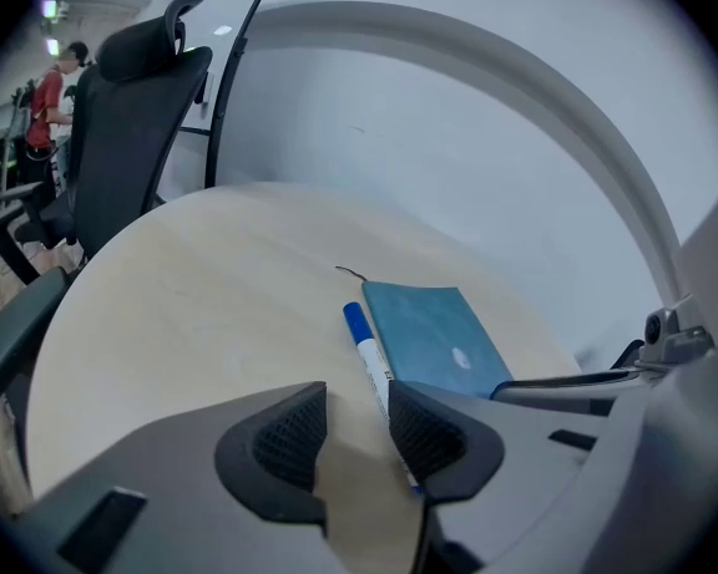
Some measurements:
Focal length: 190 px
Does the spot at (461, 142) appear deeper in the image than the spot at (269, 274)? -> Yes
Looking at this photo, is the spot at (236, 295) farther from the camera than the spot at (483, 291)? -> No
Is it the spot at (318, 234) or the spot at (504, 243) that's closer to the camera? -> The spot at (318, 234)
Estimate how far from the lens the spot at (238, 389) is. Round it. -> 4 inches
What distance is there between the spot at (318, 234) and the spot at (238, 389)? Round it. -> 10 inches
